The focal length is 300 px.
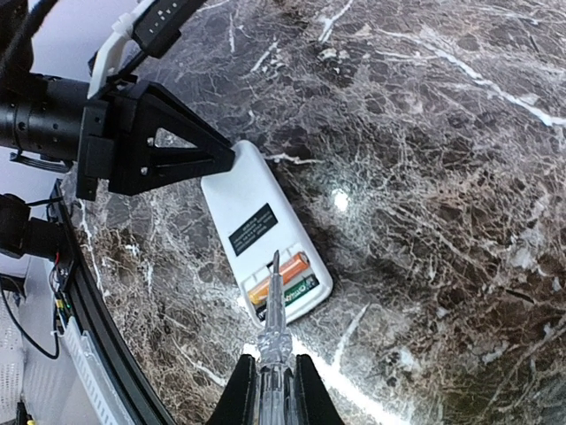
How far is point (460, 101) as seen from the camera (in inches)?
6.06

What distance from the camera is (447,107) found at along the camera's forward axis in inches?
6.22

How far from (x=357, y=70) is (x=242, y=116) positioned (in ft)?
0.346

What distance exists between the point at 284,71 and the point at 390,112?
0.108 m

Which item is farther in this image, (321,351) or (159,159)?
(159,159)

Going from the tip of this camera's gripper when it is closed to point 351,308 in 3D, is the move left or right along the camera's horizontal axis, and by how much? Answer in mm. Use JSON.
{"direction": "right", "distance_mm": 43}

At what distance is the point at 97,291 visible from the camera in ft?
1.058

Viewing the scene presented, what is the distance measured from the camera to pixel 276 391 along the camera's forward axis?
0.070 m

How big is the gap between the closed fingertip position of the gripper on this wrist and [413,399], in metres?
0.093

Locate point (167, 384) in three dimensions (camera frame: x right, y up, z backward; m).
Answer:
(-0.092, -0.148, -0.222)

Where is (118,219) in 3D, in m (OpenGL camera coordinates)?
(-0.186, -0.007, -0.331)

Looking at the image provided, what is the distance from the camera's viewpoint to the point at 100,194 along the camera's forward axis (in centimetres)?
38.4

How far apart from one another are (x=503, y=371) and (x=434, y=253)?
0.245ft

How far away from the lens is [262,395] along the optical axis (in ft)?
0.224

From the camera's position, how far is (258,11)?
295 mm

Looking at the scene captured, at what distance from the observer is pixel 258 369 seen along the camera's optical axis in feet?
0.273

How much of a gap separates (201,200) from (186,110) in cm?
8.0

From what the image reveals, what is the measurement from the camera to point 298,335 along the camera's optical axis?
17.4 cm

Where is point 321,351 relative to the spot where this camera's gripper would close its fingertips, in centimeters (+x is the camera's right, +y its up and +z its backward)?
(2.7, -2.9, -7.0)

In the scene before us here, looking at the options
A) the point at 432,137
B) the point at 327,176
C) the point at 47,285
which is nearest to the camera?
the point at 432,137

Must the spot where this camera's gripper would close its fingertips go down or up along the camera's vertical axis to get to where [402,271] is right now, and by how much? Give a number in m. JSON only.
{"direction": "up", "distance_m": 0.021}

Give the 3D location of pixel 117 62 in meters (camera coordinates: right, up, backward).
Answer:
(-0.101, 0.097, -0.160)

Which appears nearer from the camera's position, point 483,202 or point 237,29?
point 483,202

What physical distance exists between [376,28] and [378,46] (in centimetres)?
2.1

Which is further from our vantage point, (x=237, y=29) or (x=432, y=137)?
(x=237, y=29)

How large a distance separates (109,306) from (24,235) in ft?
0.707

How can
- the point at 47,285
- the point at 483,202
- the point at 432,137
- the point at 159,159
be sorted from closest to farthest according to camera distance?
the point at 483,202 → the point at 432,137 → the point at 159,159 → the point at 47,285
